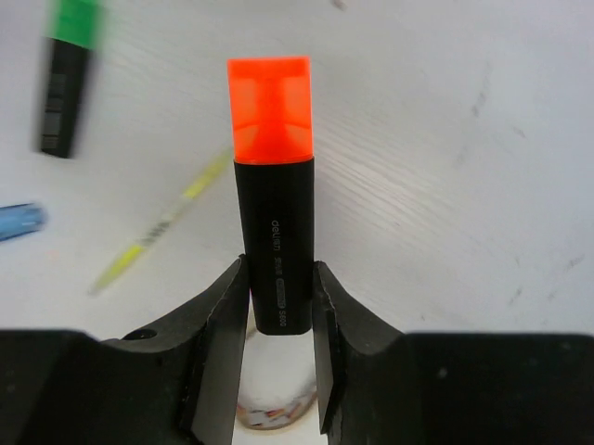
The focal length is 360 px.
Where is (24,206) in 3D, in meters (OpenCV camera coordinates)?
(-0.189, -0.015, 0.249)

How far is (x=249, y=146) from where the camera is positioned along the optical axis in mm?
121

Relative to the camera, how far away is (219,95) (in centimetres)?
23.7

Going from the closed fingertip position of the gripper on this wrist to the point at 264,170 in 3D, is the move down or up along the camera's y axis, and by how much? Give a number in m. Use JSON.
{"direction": "up", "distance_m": 0.036}

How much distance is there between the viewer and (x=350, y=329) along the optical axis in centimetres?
7.9

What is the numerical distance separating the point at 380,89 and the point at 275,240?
150 mm

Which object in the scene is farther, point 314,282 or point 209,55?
point 209,55

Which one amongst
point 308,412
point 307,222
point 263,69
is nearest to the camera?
point 263,69

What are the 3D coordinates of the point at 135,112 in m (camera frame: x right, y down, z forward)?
(-0.107, -0.077, 0.240)

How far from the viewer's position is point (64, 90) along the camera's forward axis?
231 millimetres

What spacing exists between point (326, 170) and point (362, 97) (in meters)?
0.052

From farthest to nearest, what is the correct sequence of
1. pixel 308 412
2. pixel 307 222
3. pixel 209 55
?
pixel 308 412 > pixel 209 55 > pixel 307 222

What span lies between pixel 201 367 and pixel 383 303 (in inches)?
7.97

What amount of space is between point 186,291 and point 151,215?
0.191 feet

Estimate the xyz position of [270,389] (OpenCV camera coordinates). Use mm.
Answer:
(-19, 118, 264)

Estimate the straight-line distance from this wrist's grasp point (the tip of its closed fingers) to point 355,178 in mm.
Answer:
113

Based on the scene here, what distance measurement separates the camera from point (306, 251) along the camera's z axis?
13.8 cm

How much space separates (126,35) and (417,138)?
20.1 cm

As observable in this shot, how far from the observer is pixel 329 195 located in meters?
0.243

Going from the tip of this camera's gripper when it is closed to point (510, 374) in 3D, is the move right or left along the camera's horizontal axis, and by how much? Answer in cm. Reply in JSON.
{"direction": "right", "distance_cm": 2.5}

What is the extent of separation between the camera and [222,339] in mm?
85

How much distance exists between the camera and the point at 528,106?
0.757ft

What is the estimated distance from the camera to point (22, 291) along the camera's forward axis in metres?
0.261

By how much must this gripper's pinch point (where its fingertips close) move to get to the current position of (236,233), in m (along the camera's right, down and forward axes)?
(-0.035, -0.013, 0.099)

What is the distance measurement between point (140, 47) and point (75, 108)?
2.32 inches

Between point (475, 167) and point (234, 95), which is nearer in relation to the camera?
point (234, 95)

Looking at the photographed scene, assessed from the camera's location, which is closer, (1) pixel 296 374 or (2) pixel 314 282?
(2) pixel 314 282
